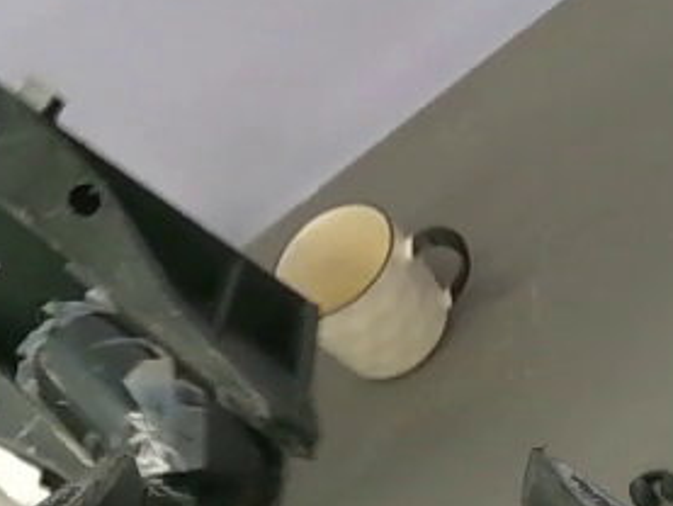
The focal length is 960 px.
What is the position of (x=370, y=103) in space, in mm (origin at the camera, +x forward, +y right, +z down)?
(824, 29, -125)

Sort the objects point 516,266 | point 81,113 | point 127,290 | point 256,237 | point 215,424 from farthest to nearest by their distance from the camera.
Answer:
point 256,237
point 81,113
point 516,266
point 127,290
point 215,424

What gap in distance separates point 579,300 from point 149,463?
464 mm

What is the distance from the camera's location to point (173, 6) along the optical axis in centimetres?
72.8

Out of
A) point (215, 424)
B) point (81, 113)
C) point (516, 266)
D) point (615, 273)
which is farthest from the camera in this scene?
point (81, 113)

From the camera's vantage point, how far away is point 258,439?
0.172 meters

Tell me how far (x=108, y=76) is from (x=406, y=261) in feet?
1.007

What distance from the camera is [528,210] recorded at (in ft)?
2.154

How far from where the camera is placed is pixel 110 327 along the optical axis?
0.188 m

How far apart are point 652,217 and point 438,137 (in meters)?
0.209

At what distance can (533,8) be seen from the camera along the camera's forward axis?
819mm

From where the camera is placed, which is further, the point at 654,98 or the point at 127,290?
the point at 654,98

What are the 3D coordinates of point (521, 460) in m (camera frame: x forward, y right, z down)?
(0.541, 0.107, 0.121)

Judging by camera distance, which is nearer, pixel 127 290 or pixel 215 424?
pixel 215 424

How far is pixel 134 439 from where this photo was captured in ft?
0.539

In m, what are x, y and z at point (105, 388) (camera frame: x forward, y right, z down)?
(0.173, -0.042, 0.025)

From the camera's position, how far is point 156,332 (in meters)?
0.192

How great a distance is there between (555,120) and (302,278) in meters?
0.227

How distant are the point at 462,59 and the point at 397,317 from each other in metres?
0.319

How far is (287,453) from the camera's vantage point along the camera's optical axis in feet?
0.578

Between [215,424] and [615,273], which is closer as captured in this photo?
[215,424]

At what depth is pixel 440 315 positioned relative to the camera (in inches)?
24.46
